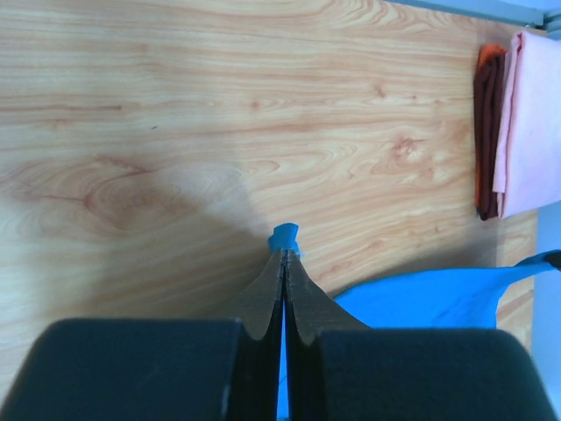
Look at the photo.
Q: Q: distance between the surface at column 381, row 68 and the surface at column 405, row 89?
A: Roughly 4.2 cm in a straight line.
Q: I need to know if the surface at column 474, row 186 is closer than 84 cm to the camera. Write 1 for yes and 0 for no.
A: 1
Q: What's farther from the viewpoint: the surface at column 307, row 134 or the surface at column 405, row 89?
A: Looks like the surface at column 405, row 89.
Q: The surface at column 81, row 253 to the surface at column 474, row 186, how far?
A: About 48.0 cm.
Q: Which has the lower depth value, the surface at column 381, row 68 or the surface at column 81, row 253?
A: The surface at column 81, row 253.
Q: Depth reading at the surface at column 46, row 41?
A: Close to 20.1 cm.
